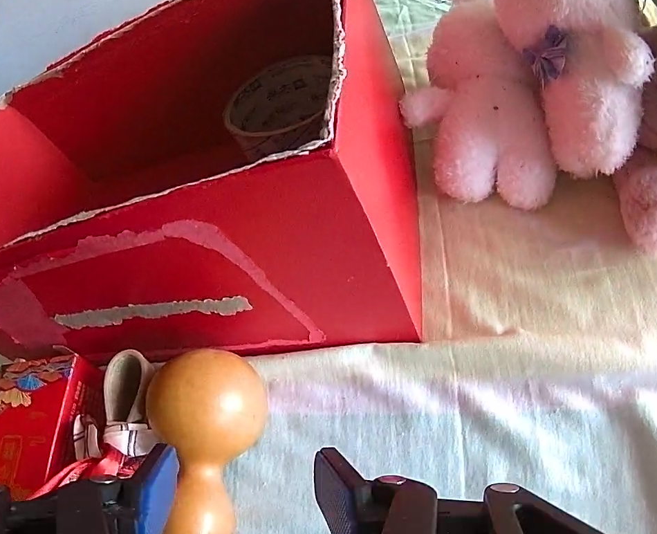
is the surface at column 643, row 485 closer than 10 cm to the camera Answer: no
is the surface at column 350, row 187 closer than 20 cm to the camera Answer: yes
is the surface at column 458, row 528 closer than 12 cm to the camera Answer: yes
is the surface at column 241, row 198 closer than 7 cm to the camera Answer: no
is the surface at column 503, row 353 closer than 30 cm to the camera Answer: yes
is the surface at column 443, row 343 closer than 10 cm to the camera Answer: no
